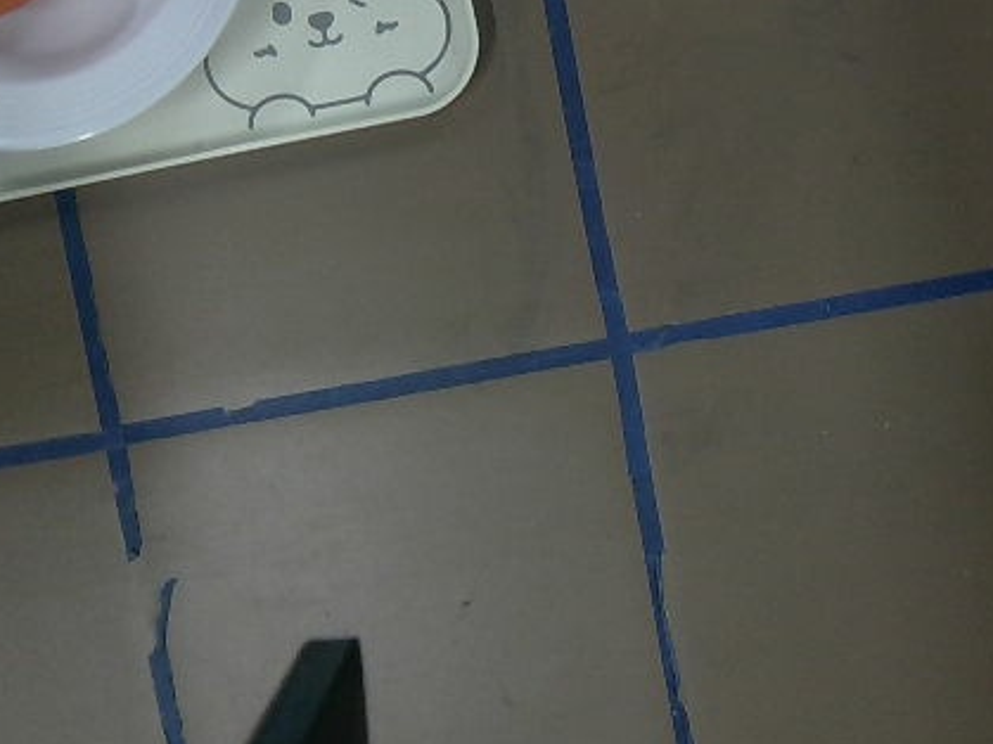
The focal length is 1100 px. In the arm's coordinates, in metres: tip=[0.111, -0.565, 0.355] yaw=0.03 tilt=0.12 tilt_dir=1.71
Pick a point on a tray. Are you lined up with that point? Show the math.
Tray: pixel (351, 29)
Where the gripper would land: (651, 386)
Error right in the picture ≈ -0.135 m
Error up in the picture ≈ 0.170 m
Picture right, in the arm's axes = (cos(yaw), sin(yaw)) = (cos(0.03), sin(0.03)) = (1.000, 0.030)
Picture up, in the arm's axes = (-sin(yaw), cos(yaw)) = (-0.030, 1.000)
Move = error right × picture right + error up × picture up = -0.135 × (1.000, 0.030) + 0.170 × (-0.030, 1.000) = (-0.140, 0.166) m
Goal = tip + move = (0.111, -0.565) + (-0.140, 0.166) = (-0.029, -0.399) m
Length of the move = √((-0.140)² + 0.166²) = 0.217 m
Lined up (within 0.02 m)? 0.217 ≥ 0.02, so no
